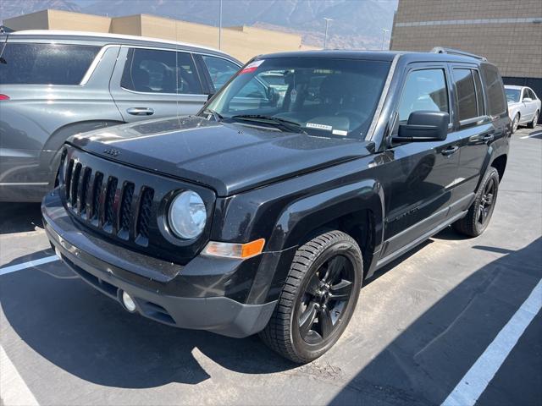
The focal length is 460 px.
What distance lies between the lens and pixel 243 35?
189 ft

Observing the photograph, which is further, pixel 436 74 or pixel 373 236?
pixel 436 74

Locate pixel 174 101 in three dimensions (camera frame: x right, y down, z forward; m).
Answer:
(-1.14, -1.21, 5.39)

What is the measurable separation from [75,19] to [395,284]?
52876 millimetres

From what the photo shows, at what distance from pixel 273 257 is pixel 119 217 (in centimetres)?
87

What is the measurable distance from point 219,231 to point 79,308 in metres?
1.78

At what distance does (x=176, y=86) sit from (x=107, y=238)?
3.38 m

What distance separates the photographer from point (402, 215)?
3.43m

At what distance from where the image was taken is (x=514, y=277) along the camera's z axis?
431 cm

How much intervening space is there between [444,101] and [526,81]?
2230 cm

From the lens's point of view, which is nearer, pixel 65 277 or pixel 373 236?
pixel 373 236

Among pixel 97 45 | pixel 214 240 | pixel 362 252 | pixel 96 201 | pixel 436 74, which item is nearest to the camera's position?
pixel 214 240

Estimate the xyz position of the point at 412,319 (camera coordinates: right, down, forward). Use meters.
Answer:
(1.08, 0.89, 3.47)

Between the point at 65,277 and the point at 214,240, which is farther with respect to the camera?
the point at 65,277

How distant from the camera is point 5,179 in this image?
14.1ft

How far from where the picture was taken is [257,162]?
244cm

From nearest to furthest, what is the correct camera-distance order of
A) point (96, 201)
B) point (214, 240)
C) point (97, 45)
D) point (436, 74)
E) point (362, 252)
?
1. point (214, 240)
2. point (96, 201)
3. point (362, 252)
4. point (436, 74)
5. point (97, 45)

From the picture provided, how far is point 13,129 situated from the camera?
425cm

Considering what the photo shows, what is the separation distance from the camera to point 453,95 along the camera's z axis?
402cm

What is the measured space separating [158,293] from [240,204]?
594 mm

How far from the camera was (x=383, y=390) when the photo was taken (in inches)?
106

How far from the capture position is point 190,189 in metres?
2.26

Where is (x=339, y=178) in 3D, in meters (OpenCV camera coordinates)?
(0.40, -0.15, 2.70)
